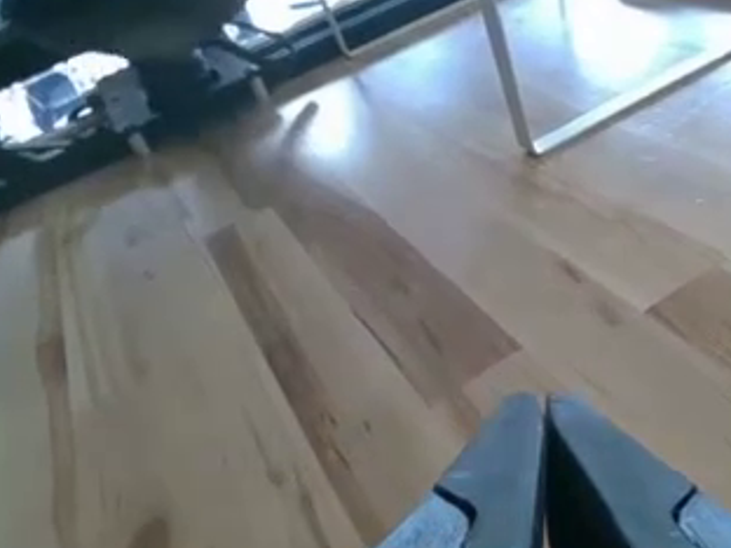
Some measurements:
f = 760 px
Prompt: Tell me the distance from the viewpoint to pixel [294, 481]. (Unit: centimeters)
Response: 27.9cm.

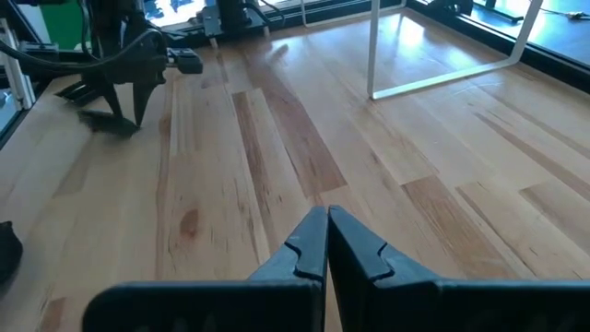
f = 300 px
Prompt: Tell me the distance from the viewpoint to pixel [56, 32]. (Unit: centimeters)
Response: 273.7cm.

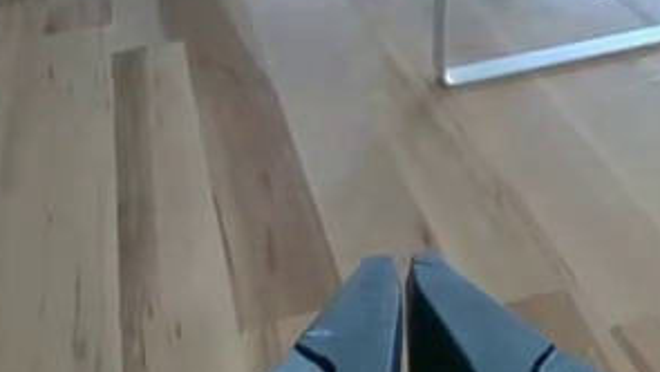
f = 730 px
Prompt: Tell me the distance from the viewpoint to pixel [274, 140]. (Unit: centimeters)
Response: 36.9cm.

